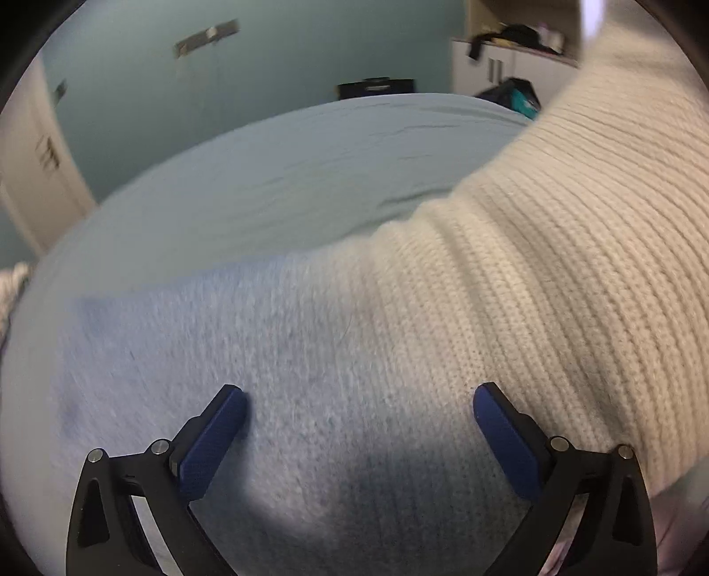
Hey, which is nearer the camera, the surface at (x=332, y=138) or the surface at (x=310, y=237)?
The surface at (x=310, y=237)
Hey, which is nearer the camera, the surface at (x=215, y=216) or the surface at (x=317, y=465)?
The surface at (x=317, y=465)
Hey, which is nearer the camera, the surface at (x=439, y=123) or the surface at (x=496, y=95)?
The surface at (x=439, y=123)
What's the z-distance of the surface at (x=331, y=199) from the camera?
27.1 cm
